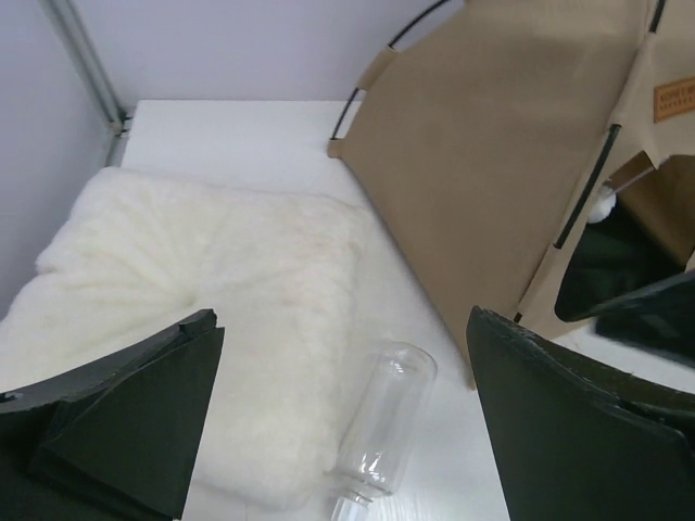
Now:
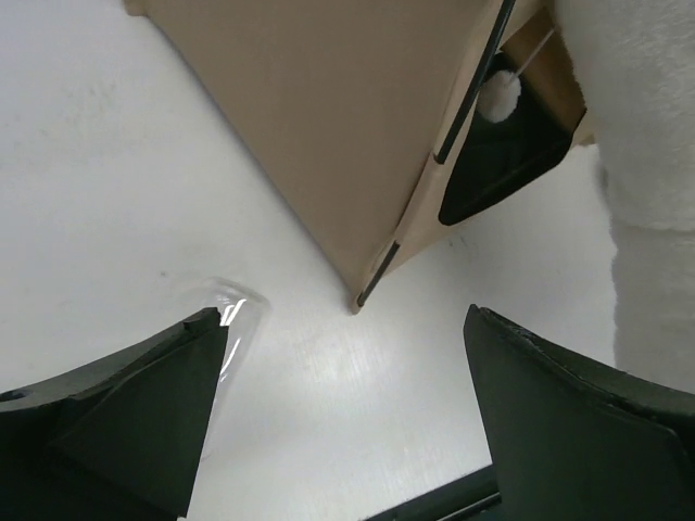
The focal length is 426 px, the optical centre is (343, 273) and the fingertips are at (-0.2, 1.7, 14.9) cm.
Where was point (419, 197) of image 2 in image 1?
[540, 276]
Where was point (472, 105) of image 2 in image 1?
[585, 206]
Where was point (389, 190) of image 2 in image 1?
[515, 273]
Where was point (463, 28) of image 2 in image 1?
[579, 152]
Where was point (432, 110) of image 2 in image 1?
[553, 210]
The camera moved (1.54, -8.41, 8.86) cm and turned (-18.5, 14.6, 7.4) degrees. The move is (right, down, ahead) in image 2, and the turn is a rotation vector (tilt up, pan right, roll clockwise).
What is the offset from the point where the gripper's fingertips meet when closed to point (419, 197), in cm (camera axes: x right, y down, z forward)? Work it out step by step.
Match in image 1: (540, 276)
Lens distortion: small
With the camera's turn undone = (540, 276) rotated by (18.5, -14.6, -7.4) degrees = (417, 120)
Shift in y = 120 - 197 = -77 px
Pixels from centre = 120 - 273 = -153 px
Depth = (focal length * move down - pixels from centre * move ahead) / shift = (426 * (-8.41) - (-153) * 8.86) / (-77) = (-3582.66 - (-1355.58)) / (-77) = -2227.08 / (-77) = 28.9 cm
Right of the camera = (x - centre x) * depth / focal length = (419 - 343) * 28.9 / 426 = 5.2 cm
Down from the camera = (y - centre y) * depth / focal length = (197 - 273) * 28.9 / 426 = -5.2 cm
Offset = (right, down, depth) - fingertips = (5.2, -5.2, 28.9) - (-0.2, 1.7, 14.9) = (5.4, -6.9, 14.0) cm
Would closing now pinch that exact spot? no
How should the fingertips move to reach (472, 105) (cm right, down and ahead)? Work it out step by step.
Match in image 1: (585, 206)
Lens distortion: small
With the camera's turn undone = (585, 206) rotated by (18.5, -14.6, -7.4) degrees = (456, 42)
Shift in y = 42 - 105 = -63 px
Pixels from centre = 42 - 273 = -231 px
Depth = (focal length * move down - pixels from centre * move ahead) / shift = (426 * (-8.41) - (-231) * 8.86) / (-63) = (-3582.66 - (-2046.66)) / (-63) = -1536 / (-63) = 24.4 cm
Right of the camera: about 7.5 cm
Down from the camera: about -9.7 cm
Offset = (right, down, depth) - fingertips = (7.5, -9.7, 24.4) - (-0.2, 1.7, 14.9) = (7.7, -11.4, 9.5) cm
Would closing now pinch that exact spot? no
